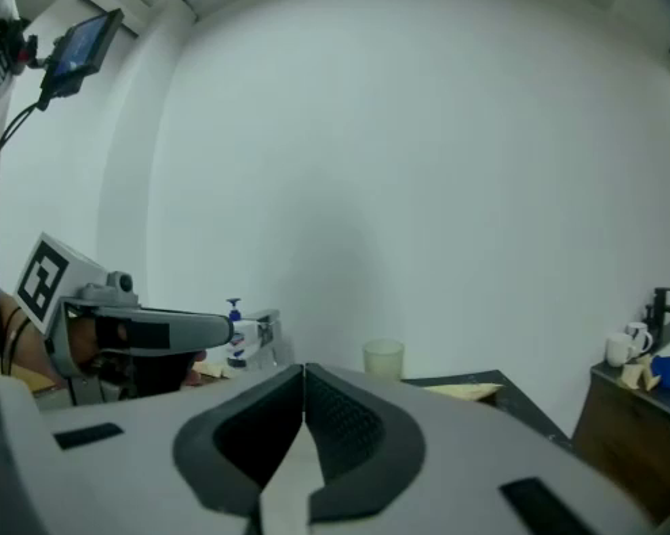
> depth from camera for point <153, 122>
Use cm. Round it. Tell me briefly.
The z-distance from the camera to point <153, 122> is 56 cm.
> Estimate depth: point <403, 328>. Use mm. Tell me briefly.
Measured from the camera, point <403, 328> is 442 mm away.
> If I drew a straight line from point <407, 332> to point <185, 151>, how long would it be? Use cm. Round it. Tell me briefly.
In the real scene, point <407, 332> and point <185, 151> are separated by 90 cm, point to point.
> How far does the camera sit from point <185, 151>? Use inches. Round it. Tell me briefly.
The range from the camera to point <185, 151> is 22 in.
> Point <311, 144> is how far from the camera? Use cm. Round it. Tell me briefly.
From the viewpoint of this photo, point <311, 144> is 48 cm away.
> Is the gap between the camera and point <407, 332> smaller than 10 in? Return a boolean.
false
